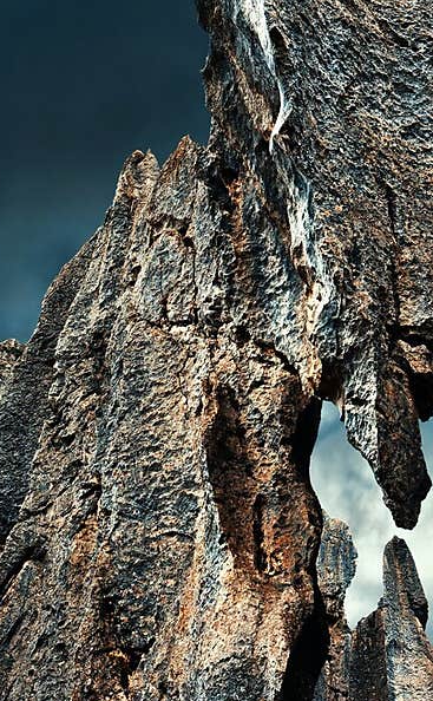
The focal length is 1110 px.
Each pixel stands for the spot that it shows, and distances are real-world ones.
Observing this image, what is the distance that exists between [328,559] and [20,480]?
45.7 ft

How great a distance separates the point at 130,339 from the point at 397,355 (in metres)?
7.38

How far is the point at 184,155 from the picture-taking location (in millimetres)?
16805

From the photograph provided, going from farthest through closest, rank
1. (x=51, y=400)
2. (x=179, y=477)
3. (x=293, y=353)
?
1. (x=51, y=400)
2. (x=179, y=477)
3. (x=293, y=353)

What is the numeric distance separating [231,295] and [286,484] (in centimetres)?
216

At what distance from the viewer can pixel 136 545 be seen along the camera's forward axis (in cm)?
1323

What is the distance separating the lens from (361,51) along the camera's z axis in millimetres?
9319

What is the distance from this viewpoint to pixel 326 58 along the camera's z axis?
904 centimetres

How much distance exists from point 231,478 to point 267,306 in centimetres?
199

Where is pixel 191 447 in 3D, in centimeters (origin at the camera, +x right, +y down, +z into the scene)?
(-30, 119, 1365)

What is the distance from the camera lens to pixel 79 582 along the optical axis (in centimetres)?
1409

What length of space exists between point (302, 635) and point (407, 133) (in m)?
4.80

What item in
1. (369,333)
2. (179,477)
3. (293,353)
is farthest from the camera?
(179,477)

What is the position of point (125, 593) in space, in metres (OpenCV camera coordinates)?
(-1.04, 2.78, 12.81)

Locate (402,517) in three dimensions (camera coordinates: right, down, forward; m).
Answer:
(1.36, 1.21, 8.09)

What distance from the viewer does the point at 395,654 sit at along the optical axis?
25.7 meters

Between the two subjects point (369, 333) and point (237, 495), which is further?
point (237, 495)

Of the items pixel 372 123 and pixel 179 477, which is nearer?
pixel 372 123

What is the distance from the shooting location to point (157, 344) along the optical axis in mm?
14790

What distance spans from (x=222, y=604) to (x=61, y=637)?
3822 millimetres

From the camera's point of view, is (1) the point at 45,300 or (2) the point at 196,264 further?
(1) the point at 45,300

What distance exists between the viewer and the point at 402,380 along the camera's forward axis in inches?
324

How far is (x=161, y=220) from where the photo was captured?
53.5 ft
